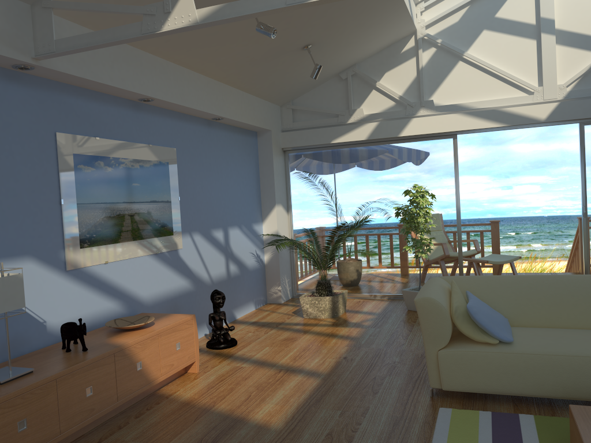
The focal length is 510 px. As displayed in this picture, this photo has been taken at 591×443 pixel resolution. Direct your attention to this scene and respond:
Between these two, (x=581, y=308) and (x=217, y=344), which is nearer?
(x=581, y=308)

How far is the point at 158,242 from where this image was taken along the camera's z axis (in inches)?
175

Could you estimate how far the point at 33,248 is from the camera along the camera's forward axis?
3.24 meters

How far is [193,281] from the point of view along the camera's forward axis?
497cm

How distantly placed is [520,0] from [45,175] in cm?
526

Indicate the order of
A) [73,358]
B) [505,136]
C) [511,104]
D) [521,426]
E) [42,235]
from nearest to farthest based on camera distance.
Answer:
[521,426] → [73,358] → [42,235] → [511,104] → [505,136]

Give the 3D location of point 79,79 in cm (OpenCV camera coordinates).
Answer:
(-146, -96, 346)

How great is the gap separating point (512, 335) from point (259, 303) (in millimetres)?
3671

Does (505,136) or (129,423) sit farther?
(505,136)

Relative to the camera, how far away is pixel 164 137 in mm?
4615

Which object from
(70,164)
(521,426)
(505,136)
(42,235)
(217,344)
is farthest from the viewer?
(505,136)

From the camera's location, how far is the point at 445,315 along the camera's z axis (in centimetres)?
317

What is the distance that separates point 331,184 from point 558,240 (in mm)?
7478

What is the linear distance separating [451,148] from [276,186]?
2.18m

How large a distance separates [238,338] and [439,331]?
2.34 m

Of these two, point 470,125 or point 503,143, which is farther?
point 503,143

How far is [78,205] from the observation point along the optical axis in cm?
360

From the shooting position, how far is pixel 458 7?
5.96 metres

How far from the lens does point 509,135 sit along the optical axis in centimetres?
1188

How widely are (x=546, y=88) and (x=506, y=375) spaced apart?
385 centimetres

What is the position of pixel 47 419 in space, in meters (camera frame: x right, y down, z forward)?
(-1.28, 1.02, 2.64)

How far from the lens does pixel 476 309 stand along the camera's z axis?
320cm

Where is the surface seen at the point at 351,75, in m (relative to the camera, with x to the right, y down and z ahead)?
(0.70, -1.83, 6.40)
